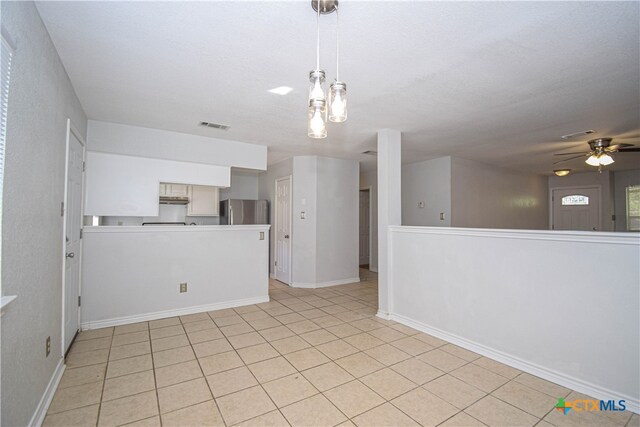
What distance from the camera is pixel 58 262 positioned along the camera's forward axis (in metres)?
2.29

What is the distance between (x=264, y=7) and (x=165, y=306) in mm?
3557

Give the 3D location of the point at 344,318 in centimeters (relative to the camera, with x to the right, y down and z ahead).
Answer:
(30, 130, 371)

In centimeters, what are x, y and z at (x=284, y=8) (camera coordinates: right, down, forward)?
(-19, -111, 162)

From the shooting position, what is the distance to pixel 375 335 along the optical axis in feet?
10.5

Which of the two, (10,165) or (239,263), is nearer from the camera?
(10,165)

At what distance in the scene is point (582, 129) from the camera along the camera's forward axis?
12.4 feet

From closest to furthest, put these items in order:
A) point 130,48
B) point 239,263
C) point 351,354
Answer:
1. point 130,48
2. point 351,354
3. point 239,263

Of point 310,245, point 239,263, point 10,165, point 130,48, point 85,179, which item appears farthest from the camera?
point 310,245

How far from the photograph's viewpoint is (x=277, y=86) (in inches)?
101

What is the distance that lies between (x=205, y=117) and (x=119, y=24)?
1592 mm

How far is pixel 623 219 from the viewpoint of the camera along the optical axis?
666cm

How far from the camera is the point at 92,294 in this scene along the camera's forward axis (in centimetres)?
336

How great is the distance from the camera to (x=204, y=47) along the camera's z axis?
1993 mm

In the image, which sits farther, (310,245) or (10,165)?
(310,245)

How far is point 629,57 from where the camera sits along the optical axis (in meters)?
2.11

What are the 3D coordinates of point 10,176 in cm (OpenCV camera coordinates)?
(-144, -17, 139)

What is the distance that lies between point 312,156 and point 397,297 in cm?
285

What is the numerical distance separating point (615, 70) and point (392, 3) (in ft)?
6.59

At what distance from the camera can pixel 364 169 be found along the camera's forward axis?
6.82 metres

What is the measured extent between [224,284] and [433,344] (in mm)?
2766

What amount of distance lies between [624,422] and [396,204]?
8.49ft
